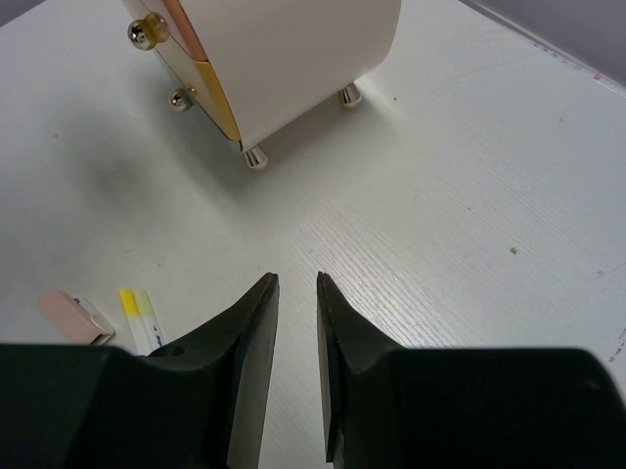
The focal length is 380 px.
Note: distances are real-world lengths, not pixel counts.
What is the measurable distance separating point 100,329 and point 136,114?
0.264 meters

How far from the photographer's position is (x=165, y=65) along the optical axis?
1.606 ft

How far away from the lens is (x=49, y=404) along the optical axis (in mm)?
31

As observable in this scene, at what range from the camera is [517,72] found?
0.425m

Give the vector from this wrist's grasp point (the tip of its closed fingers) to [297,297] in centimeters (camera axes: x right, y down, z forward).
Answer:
(-0.8, 3.6, 20.5)

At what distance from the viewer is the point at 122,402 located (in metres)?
0.038

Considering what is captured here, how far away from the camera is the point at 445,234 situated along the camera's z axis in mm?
363

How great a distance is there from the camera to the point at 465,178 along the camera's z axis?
383mm

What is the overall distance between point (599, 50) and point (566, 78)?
58 millimetres

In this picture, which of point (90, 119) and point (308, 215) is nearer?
point (308, 215)

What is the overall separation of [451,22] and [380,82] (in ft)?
0.416

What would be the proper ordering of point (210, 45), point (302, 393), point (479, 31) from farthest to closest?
point (479, 31) > point (302, 393) > point (210, 45)

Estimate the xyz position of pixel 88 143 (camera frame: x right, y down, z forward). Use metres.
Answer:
(-0.269, -0.116, 0.453)

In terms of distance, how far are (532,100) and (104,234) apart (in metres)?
0.481

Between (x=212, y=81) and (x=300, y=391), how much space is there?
9.83 inches

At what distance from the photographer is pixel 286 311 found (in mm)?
351

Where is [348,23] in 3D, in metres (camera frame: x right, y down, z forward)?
(0.026, -0.161, 0.283)

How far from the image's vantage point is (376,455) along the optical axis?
0.134 feet

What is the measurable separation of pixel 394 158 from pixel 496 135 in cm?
10.9

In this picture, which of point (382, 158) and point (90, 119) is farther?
point (90, 119)

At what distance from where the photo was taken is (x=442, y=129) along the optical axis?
1.337 feet

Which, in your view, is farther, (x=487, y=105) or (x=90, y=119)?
(x=90, y=119)

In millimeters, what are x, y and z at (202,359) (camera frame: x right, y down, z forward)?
(-20, 21, 69)

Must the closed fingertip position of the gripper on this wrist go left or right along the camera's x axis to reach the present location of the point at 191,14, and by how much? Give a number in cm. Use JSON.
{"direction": "left", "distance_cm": 6.4}

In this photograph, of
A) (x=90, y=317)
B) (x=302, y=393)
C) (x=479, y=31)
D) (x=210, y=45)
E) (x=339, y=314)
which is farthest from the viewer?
(x=479, y=31)

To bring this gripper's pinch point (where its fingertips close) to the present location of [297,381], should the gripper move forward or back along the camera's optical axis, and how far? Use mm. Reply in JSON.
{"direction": "forward", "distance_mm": 177}

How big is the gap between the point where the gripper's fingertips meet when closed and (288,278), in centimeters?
21.5
